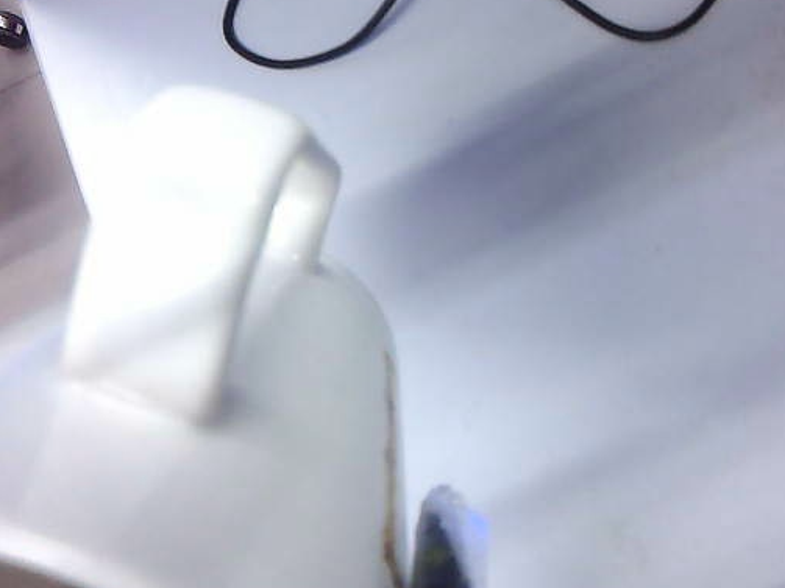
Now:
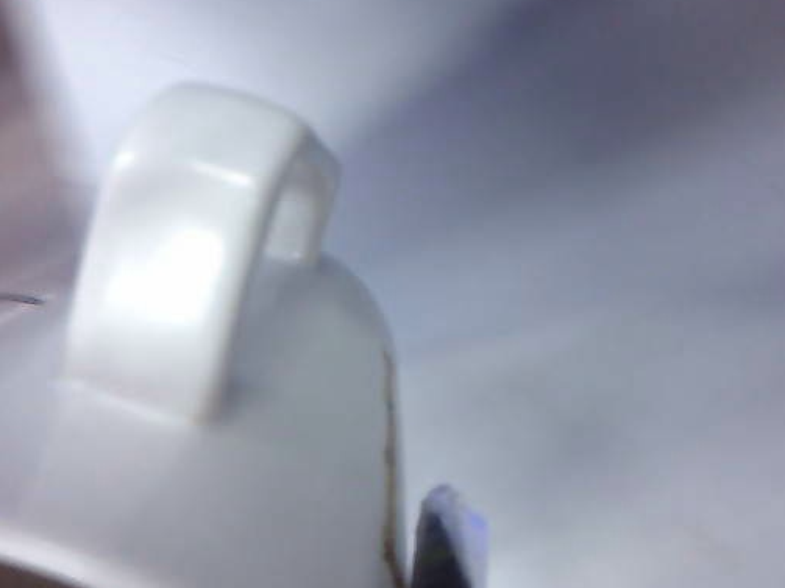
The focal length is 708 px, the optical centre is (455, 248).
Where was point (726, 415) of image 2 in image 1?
[638, 433]
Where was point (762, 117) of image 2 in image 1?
[652, 197]
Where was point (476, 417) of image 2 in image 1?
[435, 445]
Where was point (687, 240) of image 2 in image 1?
[600, 294]
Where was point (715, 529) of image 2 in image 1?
[635, 531]
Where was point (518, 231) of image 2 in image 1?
[467, 292]
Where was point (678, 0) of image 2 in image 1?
[584, 114]
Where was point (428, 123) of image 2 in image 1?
[395, 212]
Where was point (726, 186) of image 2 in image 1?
[628, 250]
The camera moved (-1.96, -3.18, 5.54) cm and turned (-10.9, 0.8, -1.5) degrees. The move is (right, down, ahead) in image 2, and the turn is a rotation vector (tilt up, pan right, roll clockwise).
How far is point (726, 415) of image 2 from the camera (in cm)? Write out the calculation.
In image 1: (638, 433)
Lens distortion: small
With the camera's turn undone = (638, 433) rotated by (10.9, -0.8, 1.5) degrees = (619, 298)
Disparity in y = 298 - 415 = -117 px
Pixels from centre = 298 - 248 = 50 px
Depth = (focal length · move down - pixels from centre · move ahead) / disparity = (708 · (-3.18) - 50 · 5.54) / (-117) = (-2251.44 - 277) / (-117) = -2528.44 / (-117) = 21.6 cm
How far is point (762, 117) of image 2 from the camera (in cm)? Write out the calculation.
In image 1: (652, 197)
Lens distortion: small
With the camera's turn undone = (652, 197) rotated by (10.9, -0.8, 1.5) degrees = (651, 64)
Disparity in x = 651 - 762 = -111 px
Pixels from centre = 651 - 455 = 196 px
Depth = (focal length · move right - pixels from centre · move ahead) / disparity = (708 · (-1.96) - 196 · 5.54) / (-111) = (-1387.68 - 1085.84) / (-111) = -2473.52 / (-111) = 22.3 cm
